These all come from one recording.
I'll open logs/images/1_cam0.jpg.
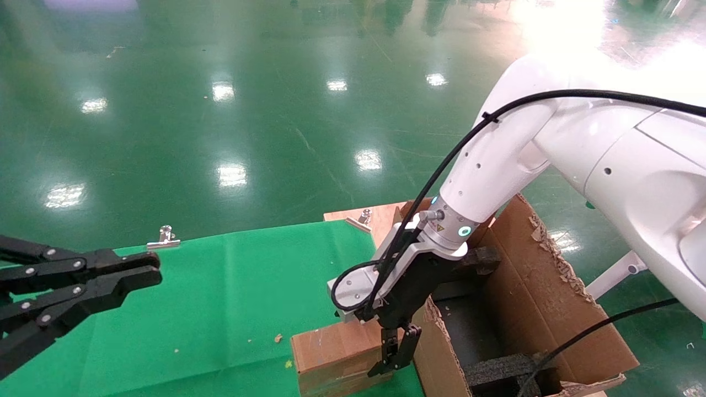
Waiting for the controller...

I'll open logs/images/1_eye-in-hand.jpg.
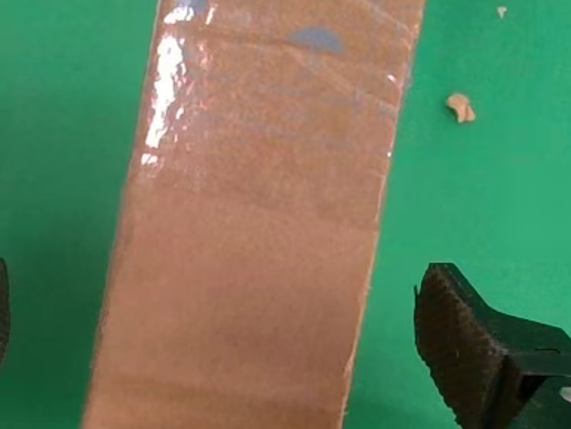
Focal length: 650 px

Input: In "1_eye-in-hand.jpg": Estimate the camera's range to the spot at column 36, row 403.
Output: I'd say 0.334 metres.
